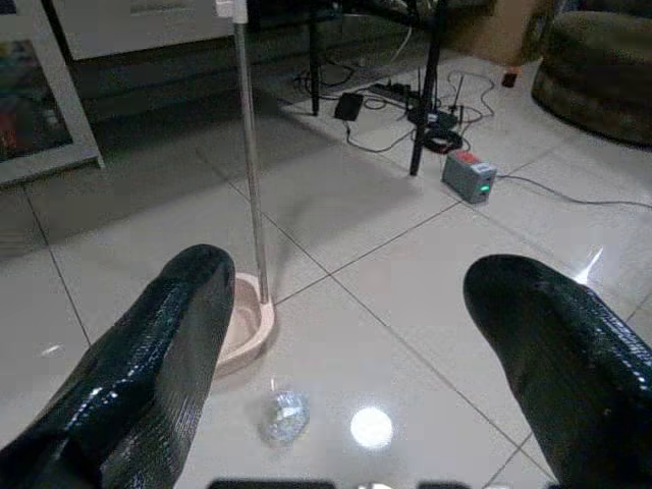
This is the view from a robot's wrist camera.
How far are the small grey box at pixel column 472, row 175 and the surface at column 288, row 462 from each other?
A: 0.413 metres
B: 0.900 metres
B
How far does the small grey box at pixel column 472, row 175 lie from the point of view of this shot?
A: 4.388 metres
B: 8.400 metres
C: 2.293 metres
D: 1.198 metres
D
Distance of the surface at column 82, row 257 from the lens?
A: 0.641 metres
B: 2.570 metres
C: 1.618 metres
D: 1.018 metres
D
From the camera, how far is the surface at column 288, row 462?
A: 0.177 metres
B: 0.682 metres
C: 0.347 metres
B
